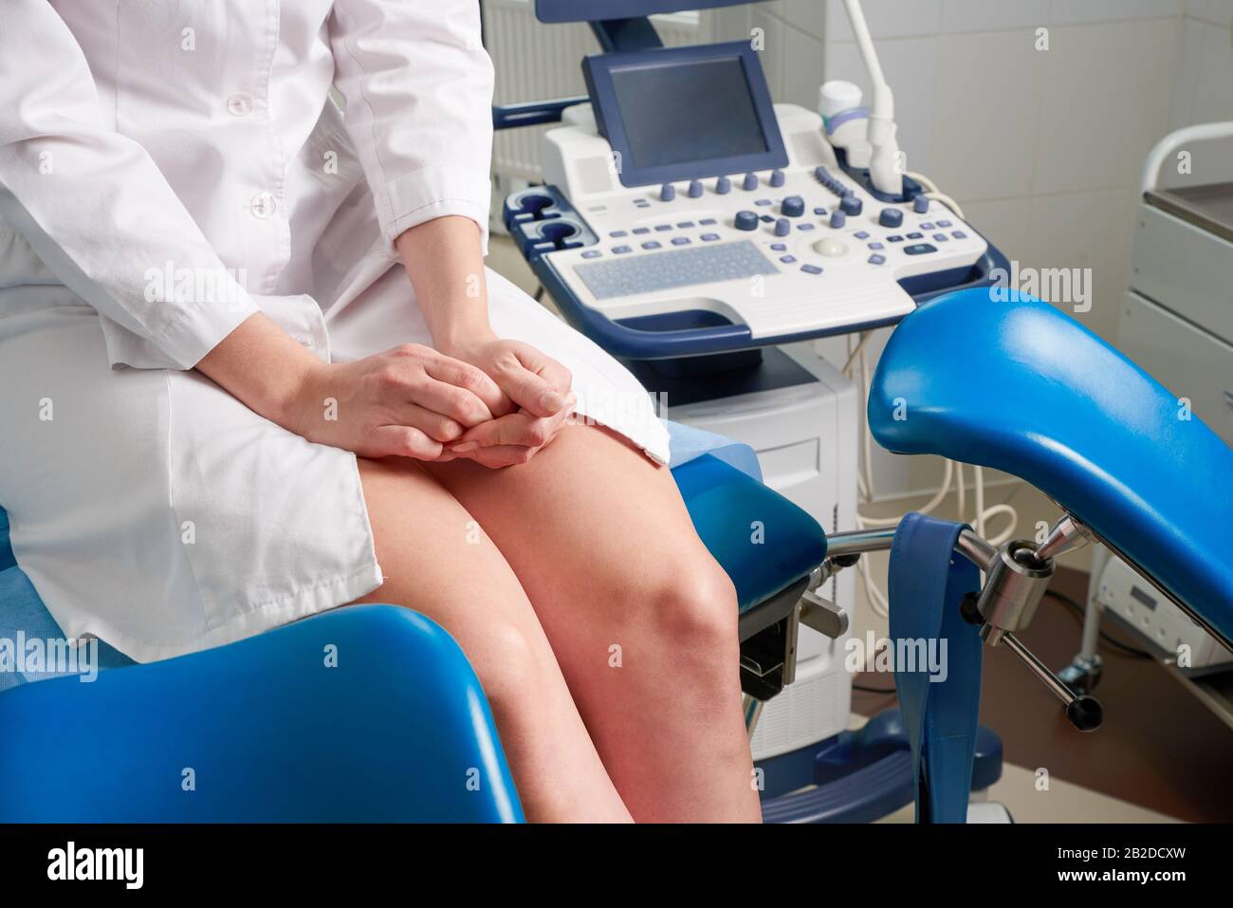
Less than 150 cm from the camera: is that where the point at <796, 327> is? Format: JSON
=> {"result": false}
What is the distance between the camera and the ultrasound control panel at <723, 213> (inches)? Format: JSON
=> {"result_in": 93.2}
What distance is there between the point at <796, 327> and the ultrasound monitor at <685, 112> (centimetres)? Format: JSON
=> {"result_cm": 45.0}
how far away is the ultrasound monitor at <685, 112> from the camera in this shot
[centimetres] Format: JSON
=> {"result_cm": 244.2}
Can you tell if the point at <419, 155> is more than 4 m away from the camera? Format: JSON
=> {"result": false}
